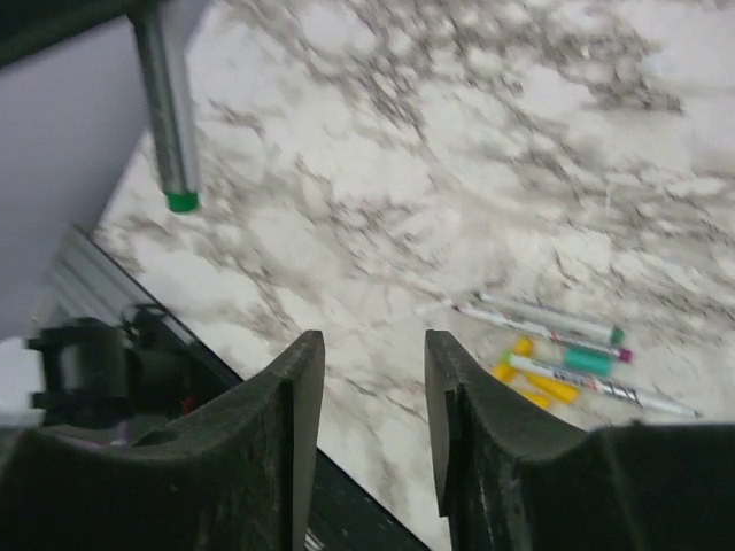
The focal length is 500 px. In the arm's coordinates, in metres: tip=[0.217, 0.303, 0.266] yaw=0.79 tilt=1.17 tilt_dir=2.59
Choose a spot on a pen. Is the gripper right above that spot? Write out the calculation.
Pen: pixel (650, 401)
Where the gripper would land: (536, 371)
Error right in the picture ≈ 0.070 m
Error up in the picture ≈ -0.021 m
Picture right, in the arm's axes = (cos(yaw), sin(yaw)) = (cos(0.79), sin(0.79)) = (0.704, 0.710)
Picture up, in the arm's axes = (-sin(yaw), cos(yaw)) = (-0.710, 0.704)
Move = error right * picture right + error up * picture up = 0.070 * (0.704, 0.710) + (-0.021) * (-0.710, 0.704) = (0.064, 0.035) m
Goal = tip + move = (0.217, 0.303) + (0.064, 0.035) = (0.281, 0.338) m
Distance to move = sqrt(0.064^2 + 0.035^2) = 0.073 m
Lined up (within 0.02 m)? 0.073 >= 0.02, so no
